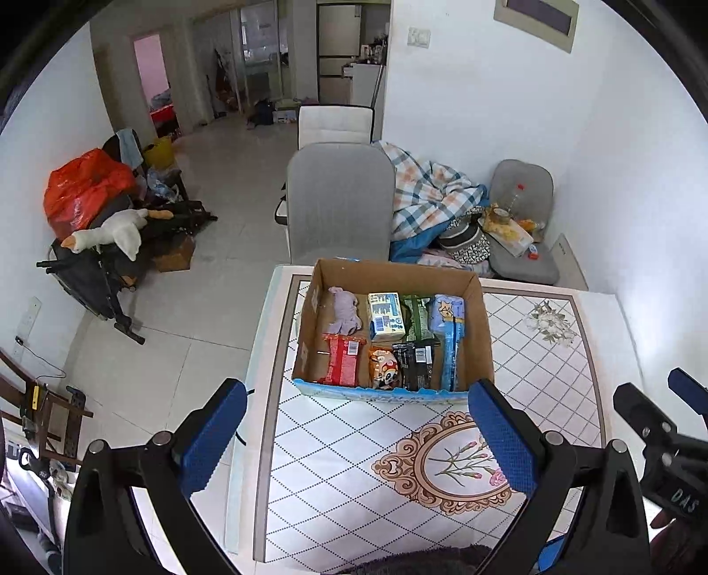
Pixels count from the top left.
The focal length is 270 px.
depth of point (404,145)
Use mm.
1058 mm
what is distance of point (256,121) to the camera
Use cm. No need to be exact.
285 cm
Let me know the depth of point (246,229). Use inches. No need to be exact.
67 in
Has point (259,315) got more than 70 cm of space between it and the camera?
Yes
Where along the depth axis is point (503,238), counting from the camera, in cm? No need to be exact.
106 cm
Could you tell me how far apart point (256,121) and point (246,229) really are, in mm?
2283 mm
